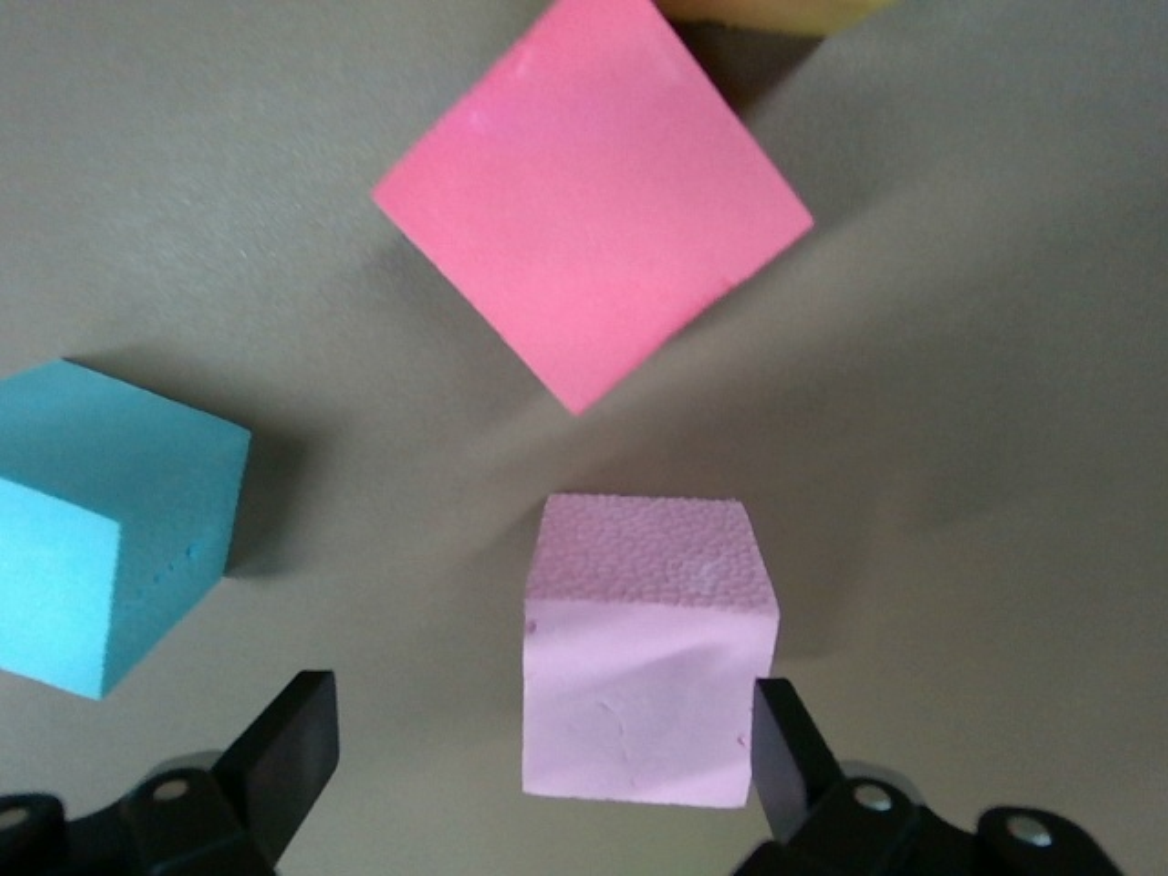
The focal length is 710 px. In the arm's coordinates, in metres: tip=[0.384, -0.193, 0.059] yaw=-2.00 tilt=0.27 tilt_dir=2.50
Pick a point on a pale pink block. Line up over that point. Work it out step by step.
Pale pink block: pixel (641, 677)
Where the gripper would land: (549, 685)
Error right in the picture ~ 0.022 m
Error up in the picture ~ 0.001 m
Picture right, in the arm's axes = (cos(yaw), sin(yaw)) = (cos(-2.00), sin(-2.00)) = (-0.416, -0.909)
Picture up, in the arm's axes = (-sin(yaw), cos(yaw)) = (0.909, -0.416)
Move = error right * picture right + error up * picture up = 0.022 * (-0.416, -0.909) + 0.001 * (0.909, -0.416) = (-0.008, -0.020) m
New position = tip + move = (0.384, -0.193) + (-0.008, -0.020) = (0.376, -0.213) m
Length of the move = sqrt((-0.008)**2 + (-0.020)**2) = 0.022 m
Already lined up (within 0.02 m)? 0.022 >= 0.02, so no
